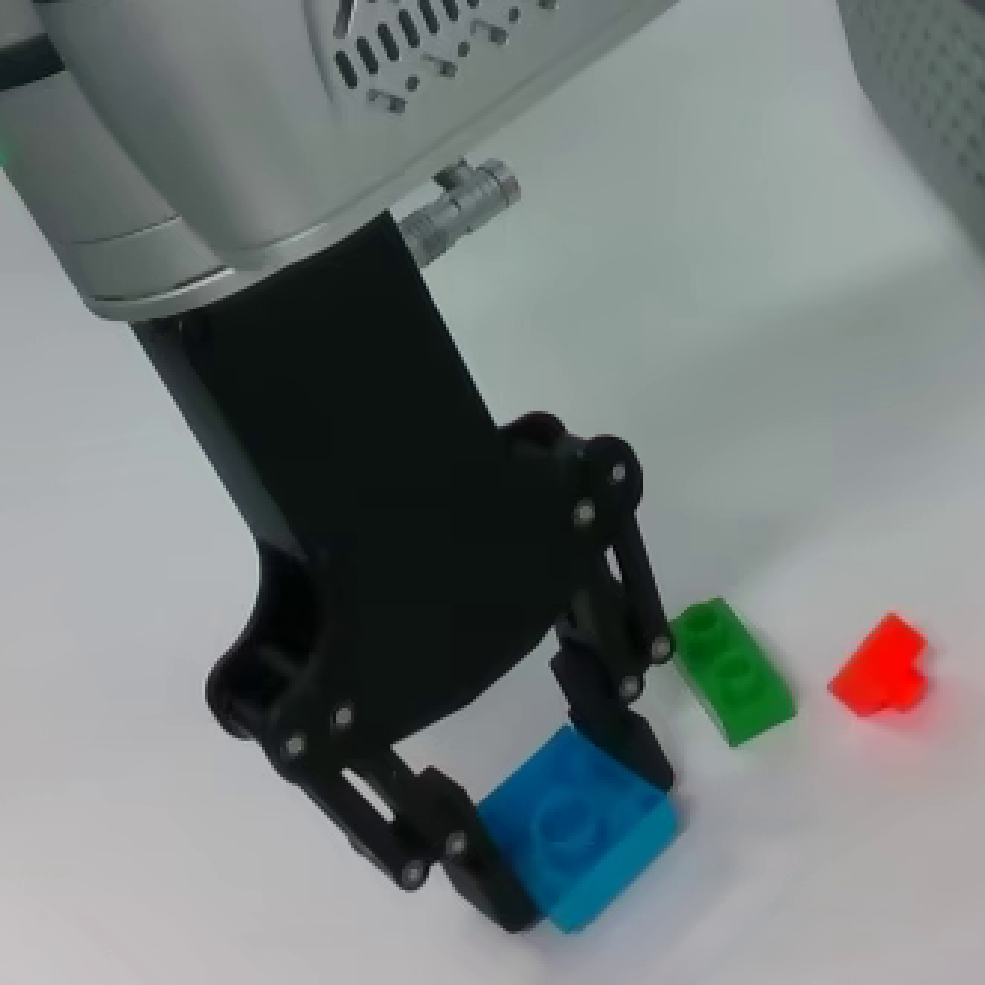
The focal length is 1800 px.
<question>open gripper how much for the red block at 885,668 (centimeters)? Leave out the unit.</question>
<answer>1.5</answer>
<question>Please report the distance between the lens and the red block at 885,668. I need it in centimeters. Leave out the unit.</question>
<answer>36.2</answer>
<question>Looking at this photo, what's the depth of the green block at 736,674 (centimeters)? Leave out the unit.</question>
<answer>37.6</answer>
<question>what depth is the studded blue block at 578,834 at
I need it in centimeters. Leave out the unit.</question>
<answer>35.7</answer>
